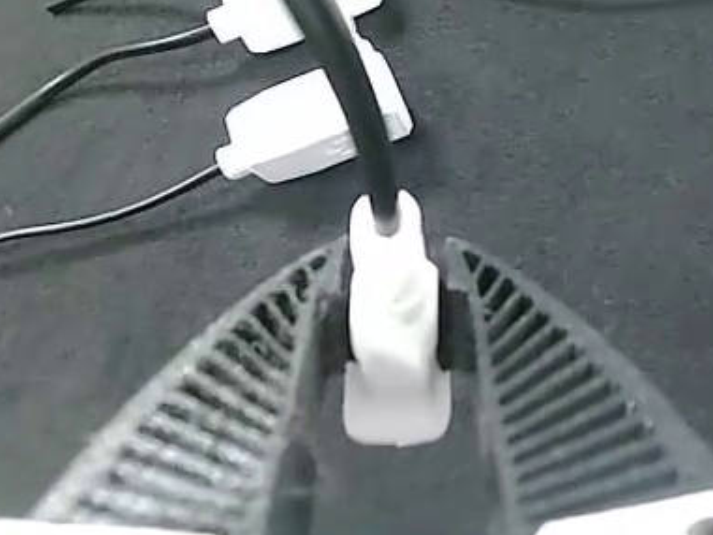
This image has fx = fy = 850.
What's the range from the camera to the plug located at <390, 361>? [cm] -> 12.1 cm
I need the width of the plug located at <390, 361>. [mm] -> 13 mm
